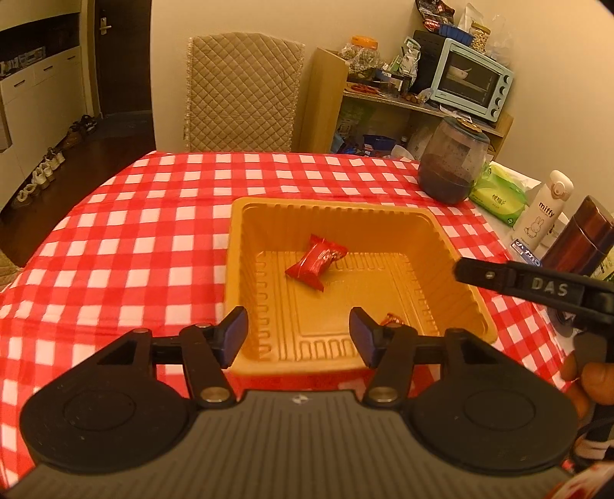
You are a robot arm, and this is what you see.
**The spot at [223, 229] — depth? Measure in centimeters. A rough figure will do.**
Approximately 38 centimeters.

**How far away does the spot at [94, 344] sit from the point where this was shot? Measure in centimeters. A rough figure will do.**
About 23 centimeters.

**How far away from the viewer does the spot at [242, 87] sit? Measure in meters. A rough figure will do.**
Looks like 0.93 meters.

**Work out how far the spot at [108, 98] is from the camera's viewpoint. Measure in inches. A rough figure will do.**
The depth is 87 inches.

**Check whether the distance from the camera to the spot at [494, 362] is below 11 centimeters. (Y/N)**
Y

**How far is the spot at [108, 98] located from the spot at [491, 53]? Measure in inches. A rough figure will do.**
About 127 inches, straight-line.

